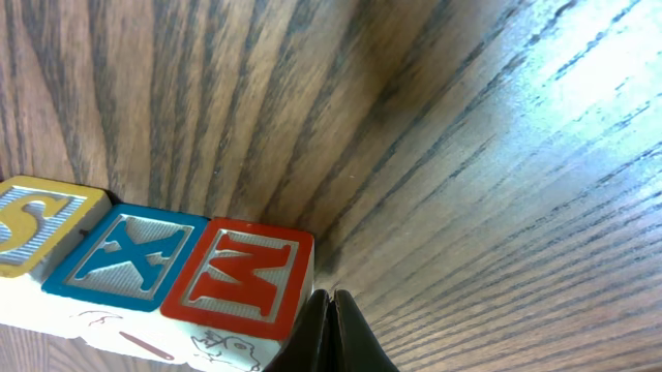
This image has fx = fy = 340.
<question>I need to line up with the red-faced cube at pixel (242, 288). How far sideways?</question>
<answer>2 centimetres to the left, approximately.</answer>
